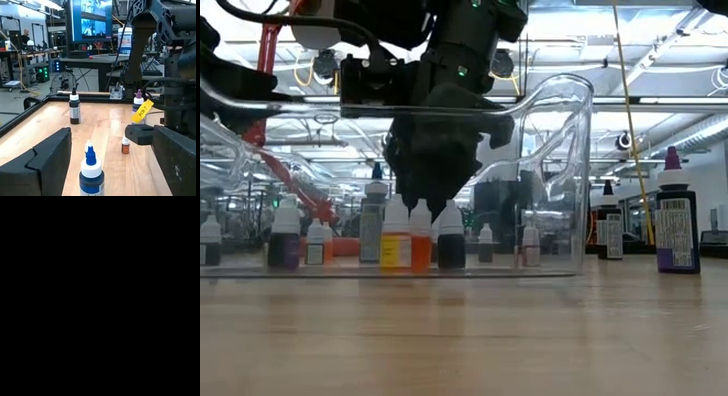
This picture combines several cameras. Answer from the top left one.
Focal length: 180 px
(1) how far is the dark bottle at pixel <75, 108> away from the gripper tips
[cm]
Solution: 44.1 centimetres
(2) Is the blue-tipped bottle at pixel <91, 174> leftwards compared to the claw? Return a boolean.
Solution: True
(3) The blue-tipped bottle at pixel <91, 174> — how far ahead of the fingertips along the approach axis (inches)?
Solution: 3.3 inches
